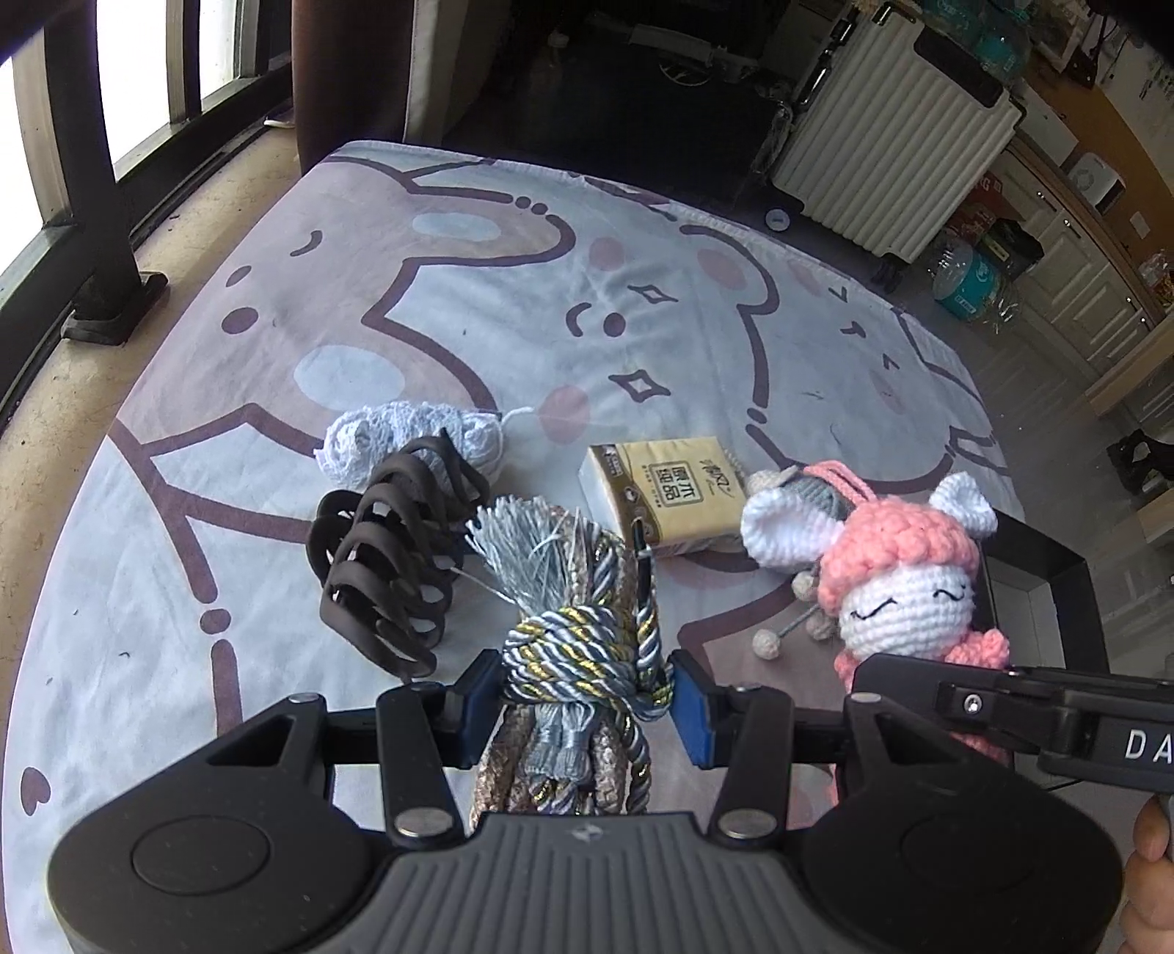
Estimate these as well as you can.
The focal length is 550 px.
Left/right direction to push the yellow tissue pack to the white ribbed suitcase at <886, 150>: right.
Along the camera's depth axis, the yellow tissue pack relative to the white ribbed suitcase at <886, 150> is closer.
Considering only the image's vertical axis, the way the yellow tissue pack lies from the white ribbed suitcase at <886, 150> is down.
